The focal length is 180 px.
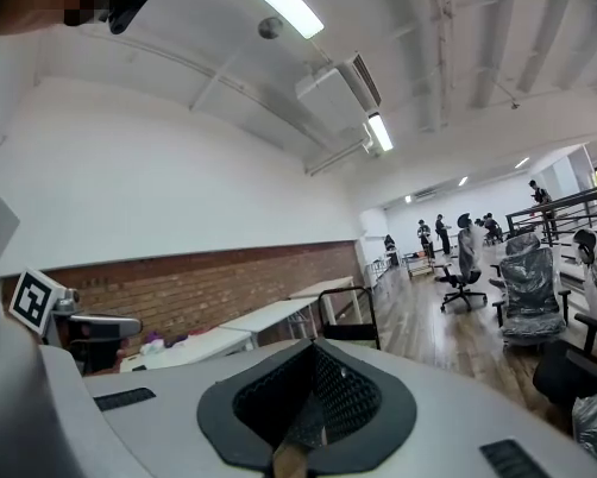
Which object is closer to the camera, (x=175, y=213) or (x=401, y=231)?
(x=175, y=213)

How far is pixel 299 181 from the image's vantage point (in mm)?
3051

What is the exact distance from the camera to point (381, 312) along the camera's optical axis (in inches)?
105.28

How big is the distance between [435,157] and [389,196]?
1437 mm

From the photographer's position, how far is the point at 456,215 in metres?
4.552

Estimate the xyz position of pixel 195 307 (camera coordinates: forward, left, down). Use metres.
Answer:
(1.381, 0.897, 0.572)

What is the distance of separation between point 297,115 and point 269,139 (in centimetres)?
57.6

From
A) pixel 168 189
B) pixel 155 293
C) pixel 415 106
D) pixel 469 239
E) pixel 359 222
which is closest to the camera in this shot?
pixel 155 293

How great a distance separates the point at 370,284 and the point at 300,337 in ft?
9.251

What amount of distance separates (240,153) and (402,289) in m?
4.001

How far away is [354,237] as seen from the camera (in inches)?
170.48

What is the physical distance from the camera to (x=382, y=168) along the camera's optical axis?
4.097 meters

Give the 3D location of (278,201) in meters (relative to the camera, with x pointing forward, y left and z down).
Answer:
(2.475, 0.273, -0.520)

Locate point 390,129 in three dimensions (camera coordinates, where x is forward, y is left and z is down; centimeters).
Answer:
(323.7, -189.3, -237.4)

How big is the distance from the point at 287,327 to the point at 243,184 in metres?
1.803

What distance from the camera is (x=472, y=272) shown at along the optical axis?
1617 mm

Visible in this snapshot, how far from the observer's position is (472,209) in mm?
4203

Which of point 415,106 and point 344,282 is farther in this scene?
point 415,106

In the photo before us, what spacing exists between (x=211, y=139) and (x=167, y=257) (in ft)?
4.508

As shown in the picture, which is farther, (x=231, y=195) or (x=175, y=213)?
(x=231, y=195)

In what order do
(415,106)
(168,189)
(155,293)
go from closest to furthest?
(155,293), (168,189), (415,106)

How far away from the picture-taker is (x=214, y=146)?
1859mm

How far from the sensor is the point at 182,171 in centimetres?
150.7
